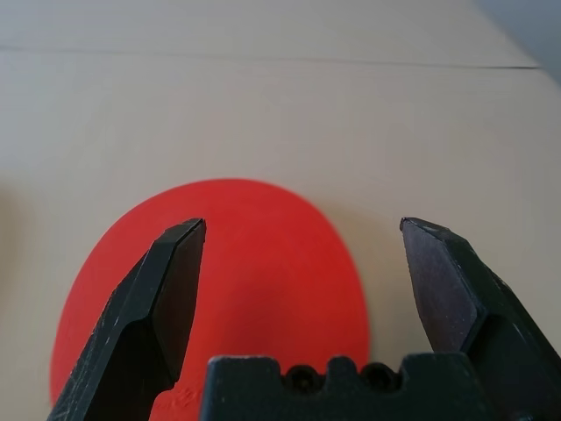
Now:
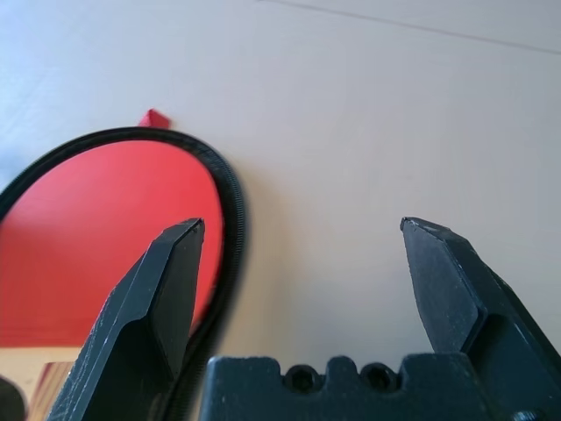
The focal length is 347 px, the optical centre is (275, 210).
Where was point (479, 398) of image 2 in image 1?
on the gripper
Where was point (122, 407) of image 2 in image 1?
on the gripper
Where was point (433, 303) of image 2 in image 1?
on the gripper
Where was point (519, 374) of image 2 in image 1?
on the gripper
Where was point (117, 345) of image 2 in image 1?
on the gripper
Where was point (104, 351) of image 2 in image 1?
on the gripper
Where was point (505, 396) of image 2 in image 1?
on the gripper
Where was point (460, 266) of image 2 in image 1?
on the gripper
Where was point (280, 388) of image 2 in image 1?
on the gripper
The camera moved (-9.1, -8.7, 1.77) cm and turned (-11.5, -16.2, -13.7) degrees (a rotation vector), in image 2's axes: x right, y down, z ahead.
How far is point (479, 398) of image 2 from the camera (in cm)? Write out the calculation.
In image 1: it moves with the camera, so can't triangulate
Estimated depth ≈ 5.5 cm
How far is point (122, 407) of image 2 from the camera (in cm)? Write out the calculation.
In image 1: it moves with the camera, so can't triangulate
Estimated depth ≈ 7.2 cm
